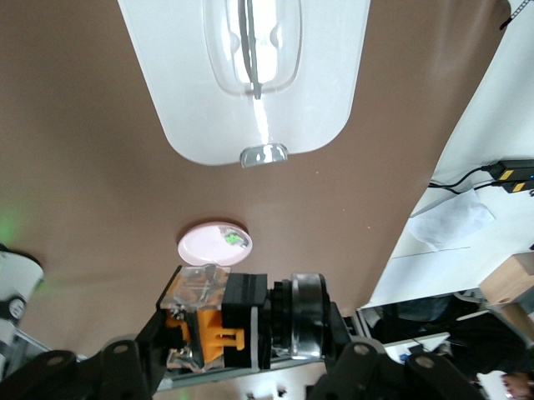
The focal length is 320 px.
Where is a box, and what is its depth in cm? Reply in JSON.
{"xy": [192, 92], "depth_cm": 35.4}
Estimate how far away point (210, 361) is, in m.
0.122
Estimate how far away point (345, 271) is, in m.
1.039
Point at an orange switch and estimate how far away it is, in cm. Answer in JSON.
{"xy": [209, 330], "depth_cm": 11.8}
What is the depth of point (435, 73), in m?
0.553
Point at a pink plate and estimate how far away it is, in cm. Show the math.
Pixel: (204, 246)
Endpoints: (178, 243), (251, 243)
Size in the image = 251 - 178 = 73 px
Real size ≈ 17.6 cm
Distance = focal length · real size / size in the image = 320 · 17.6 / 73 = 77.2 cm
